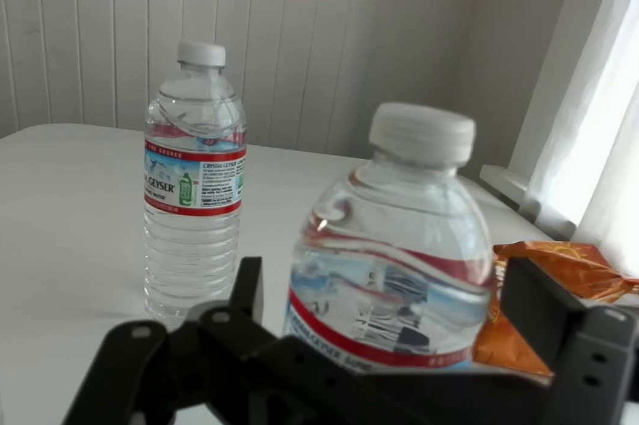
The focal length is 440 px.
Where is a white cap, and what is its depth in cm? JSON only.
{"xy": [422, 132], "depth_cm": 11.3}
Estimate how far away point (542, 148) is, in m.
0.71
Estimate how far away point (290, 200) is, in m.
0.59
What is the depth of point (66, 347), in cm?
29.1
